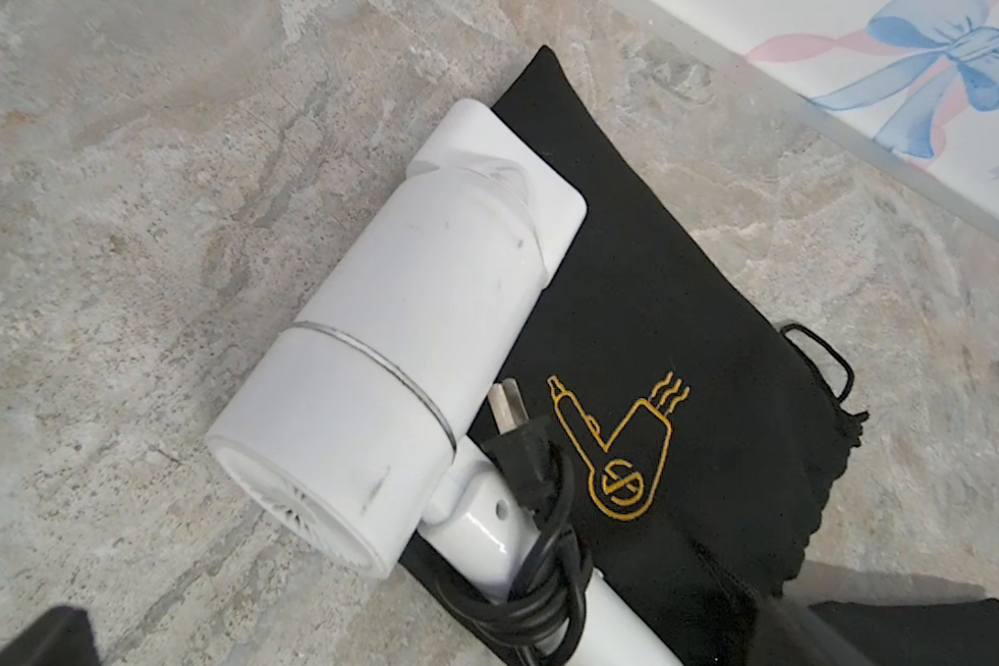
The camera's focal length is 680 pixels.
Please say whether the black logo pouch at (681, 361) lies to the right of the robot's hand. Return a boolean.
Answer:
True
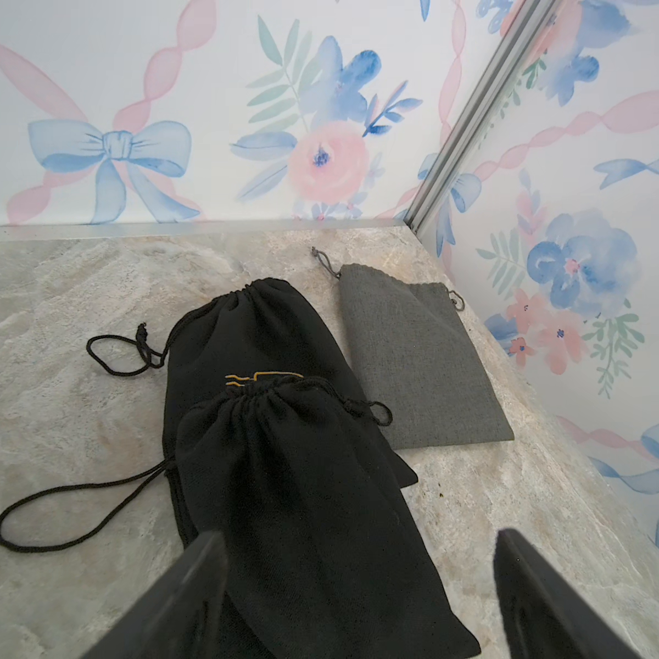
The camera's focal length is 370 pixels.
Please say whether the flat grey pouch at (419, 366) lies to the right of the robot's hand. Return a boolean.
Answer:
True
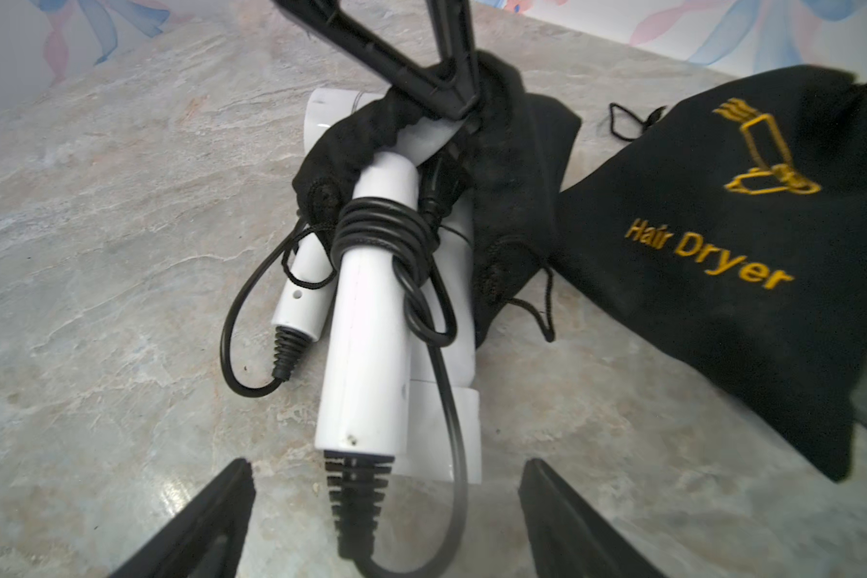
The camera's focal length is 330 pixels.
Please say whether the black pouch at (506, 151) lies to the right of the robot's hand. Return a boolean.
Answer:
True
